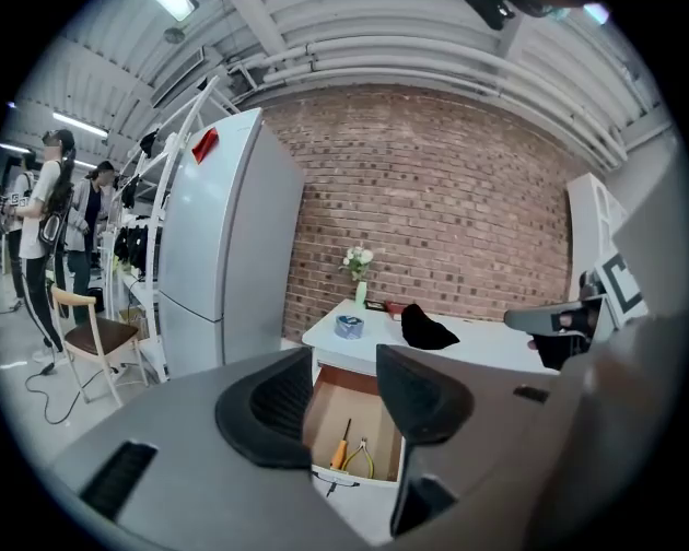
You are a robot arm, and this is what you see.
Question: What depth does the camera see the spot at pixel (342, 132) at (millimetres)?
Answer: 943

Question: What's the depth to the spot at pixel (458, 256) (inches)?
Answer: 34.0

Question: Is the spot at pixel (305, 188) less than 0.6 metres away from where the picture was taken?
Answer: no

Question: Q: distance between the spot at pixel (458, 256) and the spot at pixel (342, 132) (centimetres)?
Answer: 114.1

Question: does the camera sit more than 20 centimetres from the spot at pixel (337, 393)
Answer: yes

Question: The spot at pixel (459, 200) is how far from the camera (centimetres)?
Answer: 83.8

